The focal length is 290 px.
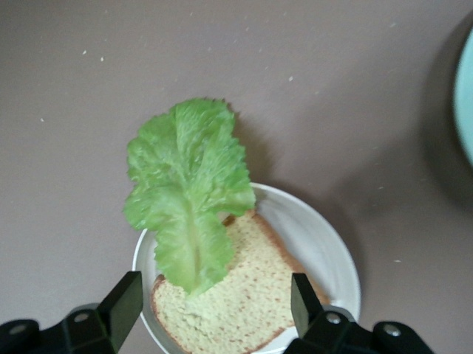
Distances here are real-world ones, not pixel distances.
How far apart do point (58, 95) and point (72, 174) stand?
0.259 ft

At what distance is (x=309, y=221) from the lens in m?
0.23

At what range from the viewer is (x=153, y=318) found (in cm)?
27.5

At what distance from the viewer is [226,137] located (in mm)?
221

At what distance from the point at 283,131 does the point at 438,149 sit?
119 millimetres

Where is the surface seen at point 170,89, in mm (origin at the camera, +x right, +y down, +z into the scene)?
(-61, -79, 254)

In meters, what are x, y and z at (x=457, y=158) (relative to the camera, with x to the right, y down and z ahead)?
(0.165, -0.015, 0.214)

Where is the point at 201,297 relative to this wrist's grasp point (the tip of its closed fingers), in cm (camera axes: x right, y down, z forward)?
(-2.3, 4.8, 9.4)

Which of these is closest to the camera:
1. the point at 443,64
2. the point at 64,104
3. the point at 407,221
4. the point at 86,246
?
the point at 443,64

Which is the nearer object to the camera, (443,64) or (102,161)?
(443,64)

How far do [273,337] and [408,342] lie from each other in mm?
181

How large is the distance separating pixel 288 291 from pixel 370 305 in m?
0.08

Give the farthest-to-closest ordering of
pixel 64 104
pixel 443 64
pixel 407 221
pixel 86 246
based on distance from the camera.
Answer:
pixel 86 246 → pixel 64 104 → pixel 407 221 → pixel 443 64

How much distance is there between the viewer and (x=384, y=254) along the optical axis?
0.24 metres

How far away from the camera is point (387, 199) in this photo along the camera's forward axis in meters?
0.23

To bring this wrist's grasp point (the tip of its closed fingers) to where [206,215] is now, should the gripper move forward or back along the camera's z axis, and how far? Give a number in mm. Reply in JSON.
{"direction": "forward", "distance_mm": 46}

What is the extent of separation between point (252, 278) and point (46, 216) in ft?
0.76

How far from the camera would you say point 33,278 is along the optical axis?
32.5 cm

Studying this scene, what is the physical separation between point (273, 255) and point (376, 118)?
0.452 ft

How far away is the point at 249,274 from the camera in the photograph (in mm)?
244

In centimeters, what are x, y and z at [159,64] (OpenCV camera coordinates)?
(-7.0, -10.2, 25.2)

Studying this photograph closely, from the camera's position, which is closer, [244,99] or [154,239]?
[244,99]

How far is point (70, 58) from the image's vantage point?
26.9cm

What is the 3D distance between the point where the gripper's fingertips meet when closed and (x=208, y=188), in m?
0.07

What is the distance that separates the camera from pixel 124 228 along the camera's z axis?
0.29 meters

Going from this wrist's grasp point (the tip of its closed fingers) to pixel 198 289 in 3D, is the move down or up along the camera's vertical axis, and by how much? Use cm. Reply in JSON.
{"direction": "down", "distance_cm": 2.6}
